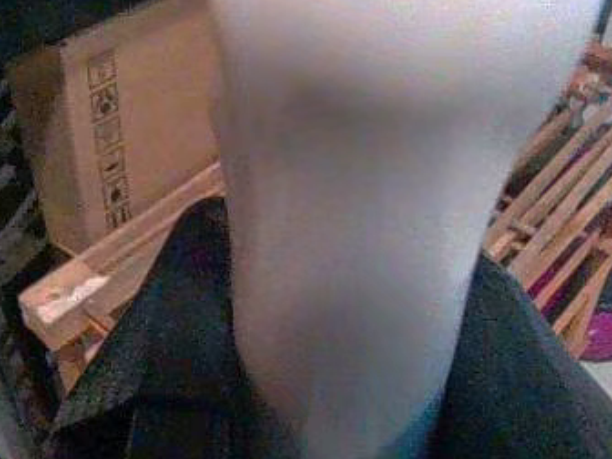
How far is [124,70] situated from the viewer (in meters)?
0.506

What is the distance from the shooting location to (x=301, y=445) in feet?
0.228

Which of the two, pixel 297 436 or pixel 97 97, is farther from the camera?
pixel 97 97

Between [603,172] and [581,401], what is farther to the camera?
[603,172]

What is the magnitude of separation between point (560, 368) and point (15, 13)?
393mm

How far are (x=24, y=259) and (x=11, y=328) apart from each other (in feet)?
0.164

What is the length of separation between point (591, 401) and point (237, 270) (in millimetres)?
32

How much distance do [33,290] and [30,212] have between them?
0.072m

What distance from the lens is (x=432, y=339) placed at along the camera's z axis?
6.4 centimetres

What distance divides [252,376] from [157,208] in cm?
49.5

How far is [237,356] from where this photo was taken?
0.068m

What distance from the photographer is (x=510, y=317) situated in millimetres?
70

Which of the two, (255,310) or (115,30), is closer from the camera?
(255,310)

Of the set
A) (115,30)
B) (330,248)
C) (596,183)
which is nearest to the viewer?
(330,248)

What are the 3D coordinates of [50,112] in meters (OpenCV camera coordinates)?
(-0.171, -0.079, 0.483)

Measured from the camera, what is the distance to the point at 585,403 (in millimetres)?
64

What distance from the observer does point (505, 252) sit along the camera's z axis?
0.551m

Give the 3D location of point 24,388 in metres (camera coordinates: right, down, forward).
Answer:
(-0.210, 0.119, 0.548)

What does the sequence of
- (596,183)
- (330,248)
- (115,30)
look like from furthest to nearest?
1. (596,183)
2. (115,30)
3. (330,248)

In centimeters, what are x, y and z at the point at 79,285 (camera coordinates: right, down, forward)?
(-15.6, 3.8, 50.3)

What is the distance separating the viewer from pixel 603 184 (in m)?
0.621

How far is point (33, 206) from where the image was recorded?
21.22 inches
